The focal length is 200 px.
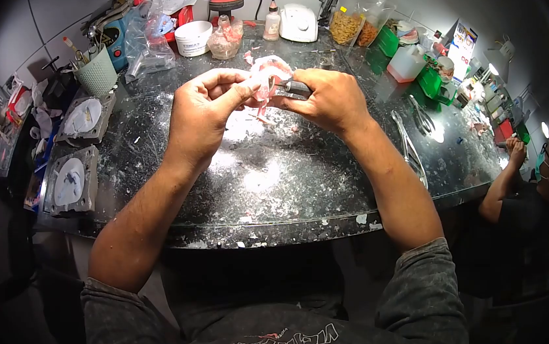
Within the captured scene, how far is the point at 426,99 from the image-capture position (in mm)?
477

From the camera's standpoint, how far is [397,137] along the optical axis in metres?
0.383

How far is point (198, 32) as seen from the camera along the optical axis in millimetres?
350

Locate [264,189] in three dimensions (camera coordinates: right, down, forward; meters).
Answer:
(-0.014, 0.026, 0.296)

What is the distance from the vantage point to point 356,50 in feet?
1.659

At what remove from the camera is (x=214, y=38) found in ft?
1.143

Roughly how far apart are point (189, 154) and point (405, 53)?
23.27 inches

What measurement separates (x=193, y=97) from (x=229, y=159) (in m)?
0.132

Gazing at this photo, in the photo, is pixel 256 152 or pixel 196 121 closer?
pixel 196 121

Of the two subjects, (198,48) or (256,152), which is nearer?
(256,152)

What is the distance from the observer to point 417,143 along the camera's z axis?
0.383 metres

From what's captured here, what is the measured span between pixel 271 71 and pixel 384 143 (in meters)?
0.180

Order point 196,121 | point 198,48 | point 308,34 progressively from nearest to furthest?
1. point 196,121
2. point 198,48
3. point 308,34

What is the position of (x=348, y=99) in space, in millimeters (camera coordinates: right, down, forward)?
(99, -97, 243)

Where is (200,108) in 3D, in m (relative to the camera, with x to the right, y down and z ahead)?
(-0.074, -0.062, 0.183)

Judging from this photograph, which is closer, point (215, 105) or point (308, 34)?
point (215, 105)

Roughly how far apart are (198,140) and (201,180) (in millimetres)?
115

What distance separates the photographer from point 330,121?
0.845 ft

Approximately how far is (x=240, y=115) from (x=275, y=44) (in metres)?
0.281

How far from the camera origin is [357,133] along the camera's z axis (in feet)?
0.837

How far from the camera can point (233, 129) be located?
12.91 inches

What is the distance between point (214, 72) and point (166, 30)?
348 millimetres

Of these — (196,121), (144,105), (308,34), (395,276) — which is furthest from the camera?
(308,34)
